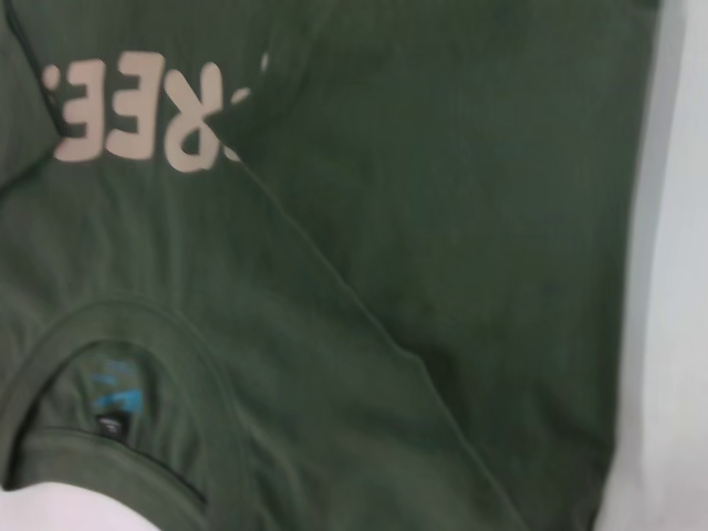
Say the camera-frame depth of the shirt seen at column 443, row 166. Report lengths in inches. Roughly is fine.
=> 10in
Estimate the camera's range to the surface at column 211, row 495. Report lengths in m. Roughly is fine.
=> 0.31m
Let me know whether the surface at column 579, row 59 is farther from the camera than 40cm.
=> no
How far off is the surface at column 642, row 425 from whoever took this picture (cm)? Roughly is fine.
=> 22cm
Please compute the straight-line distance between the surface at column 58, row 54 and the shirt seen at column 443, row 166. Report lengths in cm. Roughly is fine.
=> 25cm
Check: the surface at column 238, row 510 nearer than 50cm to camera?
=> yes
